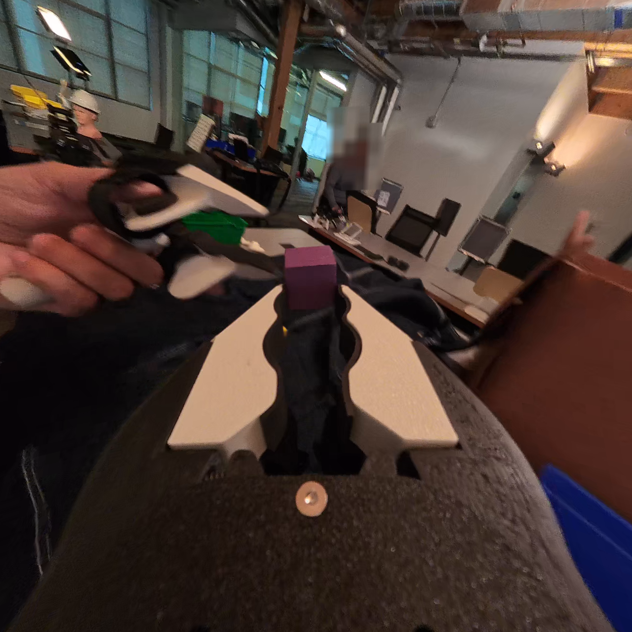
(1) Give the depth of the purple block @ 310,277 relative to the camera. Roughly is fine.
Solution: Approx. 13 centimetres.
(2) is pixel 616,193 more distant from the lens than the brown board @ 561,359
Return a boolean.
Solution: True
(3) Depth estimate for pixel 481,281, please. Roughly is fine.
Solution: Approx. 169 centimetres.
